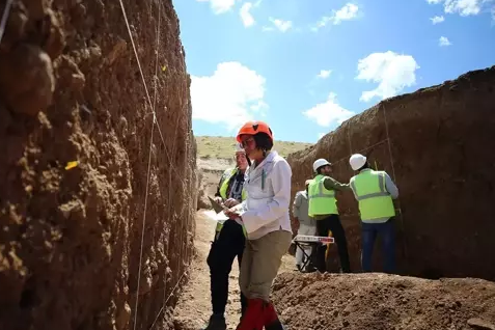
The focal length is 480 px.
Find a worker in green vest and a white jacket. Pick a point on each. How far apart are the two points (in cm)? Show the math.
Worker in green vest: at (225, 245), depth: about 407.9 cm
White jacket: at (267, 197), depth: about 347.9 cm
Offset across the image: about 52.7 cm
Depth offset = 407.9 - 347.9 = 60.0 cm
Total distance = sqrt(offset across the image^2 + depth offset^2) = sqrt(52.7^2 + 60.0^2) = 79.9 cm
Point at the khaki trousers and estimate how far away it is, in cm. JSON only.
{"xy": [263, 264], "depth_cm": 345.8}
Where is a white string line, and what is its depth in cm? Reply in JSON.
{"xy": [148, 174], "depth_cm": 287.7}
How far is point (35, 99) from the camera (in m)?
1.524
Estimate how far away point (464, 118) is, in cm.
596.6
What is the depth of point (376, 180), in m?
5.437
